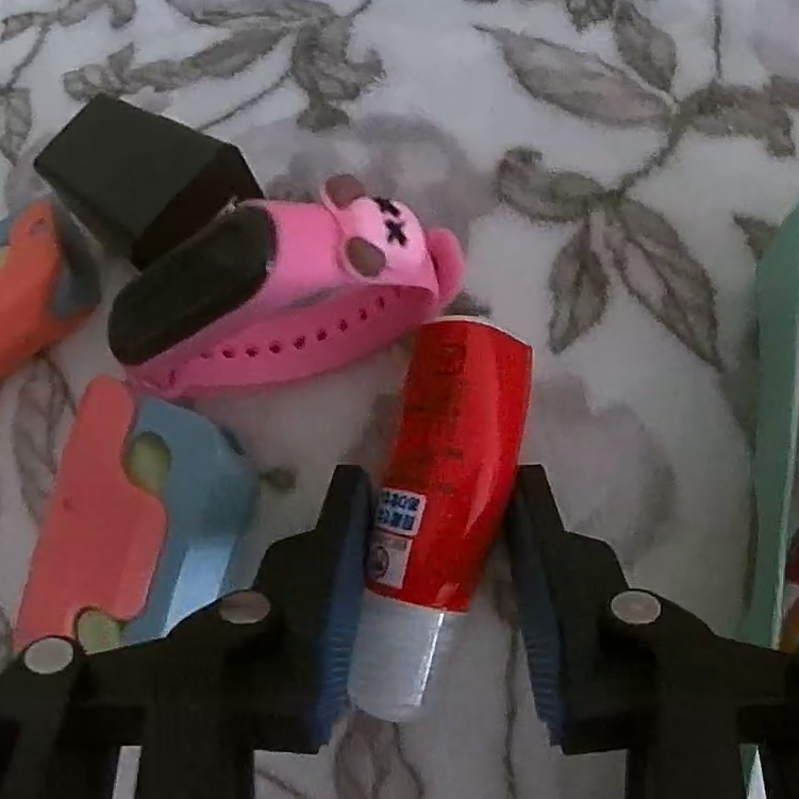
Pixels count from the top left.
What is the direct line distance between the red tube @ (451, 447) and the black charger @ (147, 186) in inches? Format: JSON
Answer: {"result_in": 3.0}
how wide would u say the red tube @ (451, 447) is
In inches, please. Format: JSON
Answer: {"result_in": 0.8}
i need the depth for the black charger @ (147, 186)
In inches, please. Format: JSON
Answer: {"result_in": 4.6}
